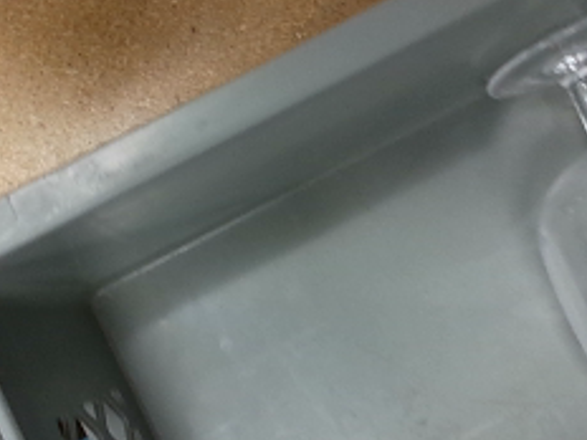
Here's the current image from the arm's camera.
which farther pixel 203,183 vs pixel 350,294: Pixel 350,294
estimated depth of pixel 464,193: 34.1 cm
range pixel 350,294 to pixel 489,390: 7.1 cm
